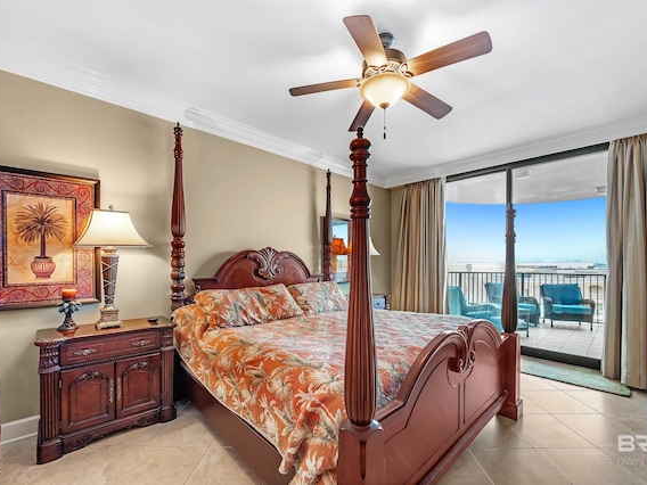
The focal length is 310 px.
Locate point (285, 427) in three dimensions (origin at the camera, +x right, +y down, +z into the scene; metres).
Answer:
(-0.17, 0.84, 1.41)

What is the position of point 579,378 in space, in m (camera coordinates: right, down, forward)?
(2.69, 1.43, 3.21)

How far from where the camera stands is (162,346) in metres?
2.38

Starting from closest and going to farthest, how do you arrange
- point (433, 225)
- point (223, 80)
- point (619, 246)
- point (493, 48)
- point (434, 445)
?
point (434, 445) < point (493, 48) < point (223, 80) < point (619, 246) < point (433, 225)

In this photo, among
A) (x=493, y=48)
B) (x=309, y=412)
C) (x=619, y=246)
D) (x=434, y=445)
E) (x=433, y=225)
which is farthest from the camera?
(x=433, y=225)

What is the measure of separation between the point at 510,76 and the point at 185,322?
3.21m

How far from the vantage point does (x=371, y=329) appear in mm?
1091

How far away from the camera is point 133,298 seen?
2655mm

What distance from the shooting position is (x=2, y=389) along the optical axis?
214 centimetres

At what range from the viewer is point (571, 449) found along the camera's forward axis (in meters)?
2.04

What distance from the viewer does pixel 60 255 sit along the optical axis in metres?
2.31

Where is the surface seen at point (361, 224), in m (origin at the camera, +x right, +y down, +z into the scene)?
(0.14, -0.06, 1.10)

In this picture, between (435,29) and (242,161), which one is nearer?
(435,29)

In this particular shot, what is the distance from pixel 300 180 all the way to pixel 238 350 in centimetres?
255

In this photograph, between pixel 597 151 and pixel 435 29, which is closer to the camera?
pixel 435 29

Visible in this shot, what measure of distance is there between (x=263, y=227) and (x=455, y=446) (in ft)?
8.87

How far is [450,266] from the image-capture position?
4.84m

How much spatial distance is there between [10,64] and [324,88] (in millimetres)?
2160

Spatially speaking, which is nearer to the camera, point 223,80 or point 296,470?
point 296,470

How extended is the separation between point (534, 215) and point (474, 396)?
3.38 m

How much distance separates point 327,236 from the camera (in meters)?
4.09

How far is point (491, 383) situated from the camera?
2270 mm

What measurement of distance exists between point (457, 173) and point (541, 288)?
2008mm
